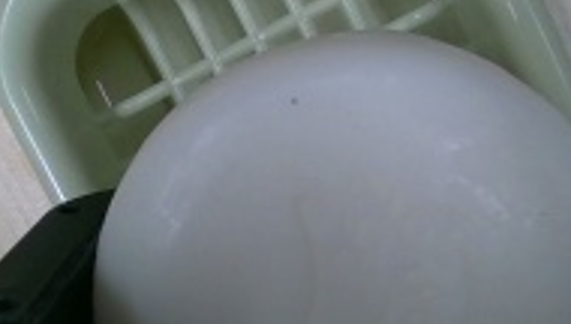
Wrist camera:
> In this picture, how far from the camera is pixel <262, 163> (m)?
0.069 m or so.
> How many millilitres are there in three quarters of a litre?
There are 750 millilitres in three quarters of a litre.
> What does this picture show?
A smooth, white, rounded object sits in front of a pale green plastic rack with an open grid, with a black part at the left edge that is probably the gripper.
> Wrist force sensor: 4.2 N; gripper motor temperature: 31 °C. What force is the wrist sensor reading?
The wrist sensor is reading 4.2 N.
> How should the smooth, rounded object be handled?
Gently, with a steady grip
